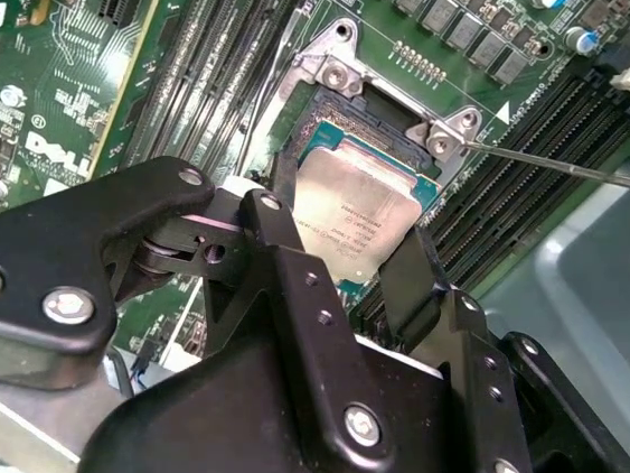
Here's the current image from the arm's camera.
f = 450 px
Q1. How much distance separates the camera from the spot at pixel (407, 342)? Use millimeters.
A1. Somewhere near 127 mm.

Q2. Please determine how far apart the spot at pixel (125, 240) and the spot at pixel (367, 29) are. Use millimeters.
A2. It comes to 111 mm.

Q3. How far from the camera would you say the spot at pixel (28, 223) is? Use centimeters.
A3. The depth is 7 cm.

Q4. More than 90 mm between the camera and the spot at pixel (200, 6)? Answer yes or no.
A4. Yes

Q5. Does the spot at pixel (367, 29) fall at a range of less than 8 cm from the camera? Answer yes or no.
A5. No

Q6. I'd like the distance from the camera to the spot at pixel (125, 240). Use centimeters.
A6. The camera is 8 cm from the spot at pixel (125, 240).

